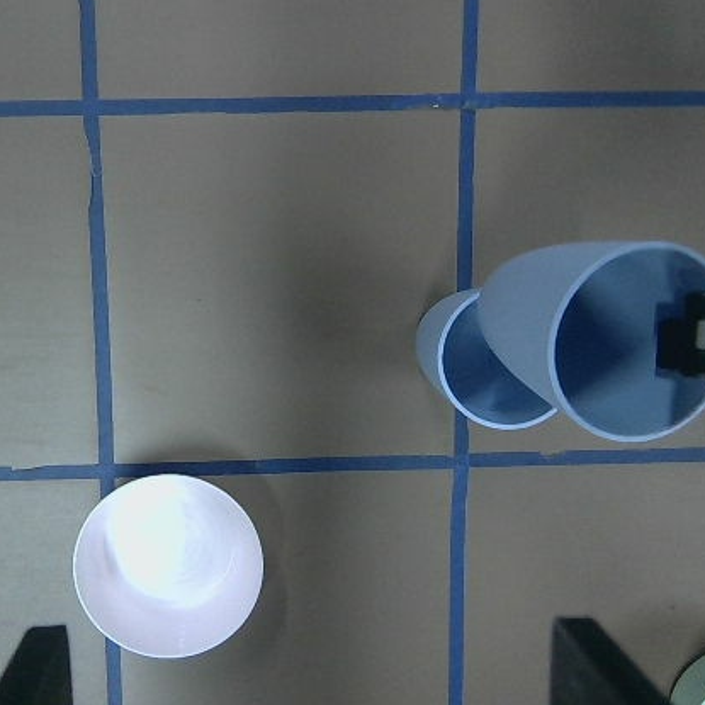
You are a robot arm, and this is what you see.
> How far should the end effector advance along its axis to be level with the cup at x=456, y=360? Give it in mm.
317 millimeters
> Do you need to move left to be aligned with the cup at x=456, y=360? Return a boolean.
False
